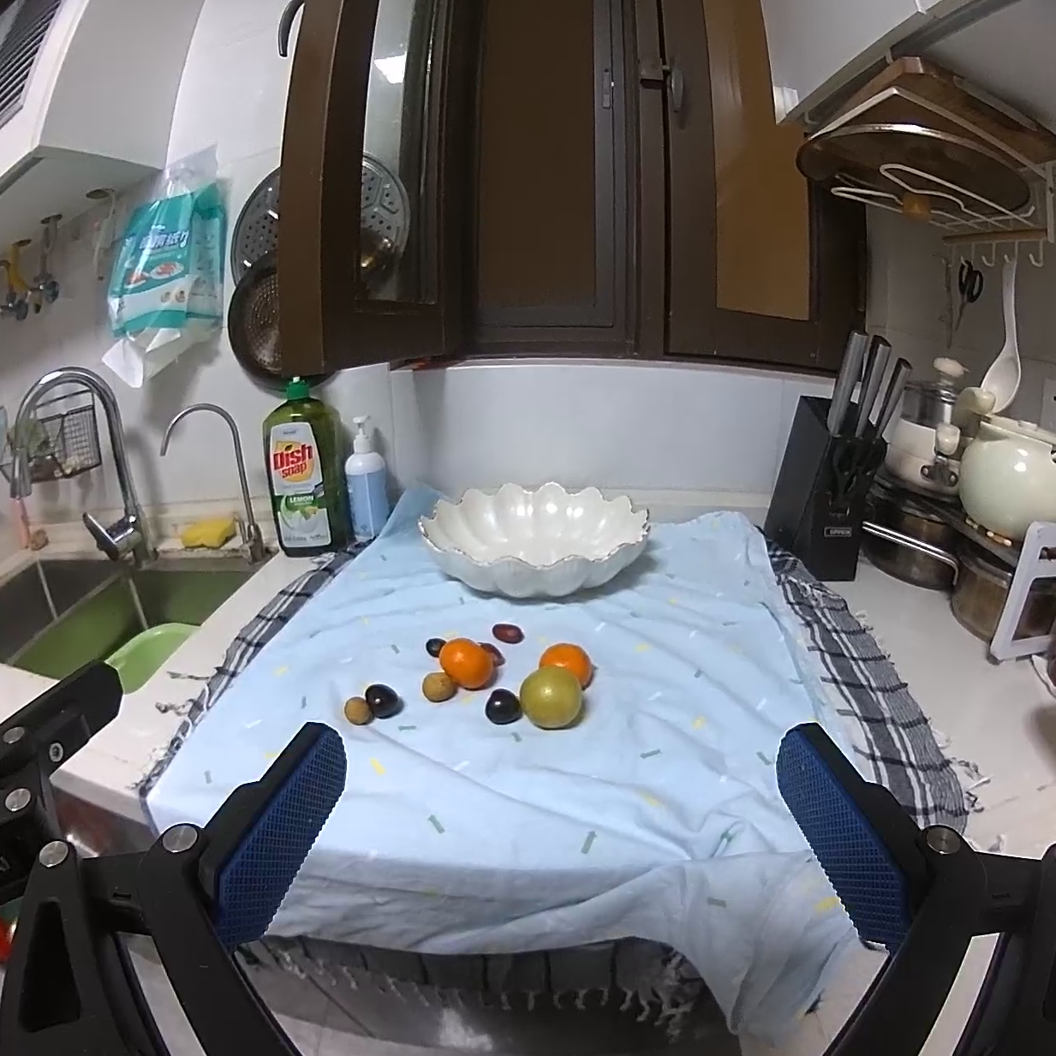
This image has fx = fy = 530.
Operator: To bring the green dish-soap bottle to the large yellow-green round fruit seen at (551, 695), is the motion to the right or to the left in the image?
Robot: right
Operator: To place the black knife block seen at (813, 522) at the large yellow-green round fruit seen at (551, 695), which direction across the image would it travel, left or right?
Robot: left
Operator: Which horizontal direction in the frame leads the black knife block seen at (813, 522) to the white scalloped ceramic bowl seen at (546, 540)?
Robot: left
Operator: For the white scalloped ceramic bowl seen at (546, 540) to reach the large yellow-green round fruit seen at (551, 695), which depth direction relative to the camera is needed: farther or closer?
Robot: closer
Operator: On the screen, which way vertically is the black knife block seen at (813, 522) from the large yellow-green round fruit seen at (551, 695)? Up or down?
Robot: up
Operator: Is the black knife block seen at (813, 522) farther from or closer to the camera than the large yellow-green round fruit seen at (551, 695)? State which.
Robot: farther
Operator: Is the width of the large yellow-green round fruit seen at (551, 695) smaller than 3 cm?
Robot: no
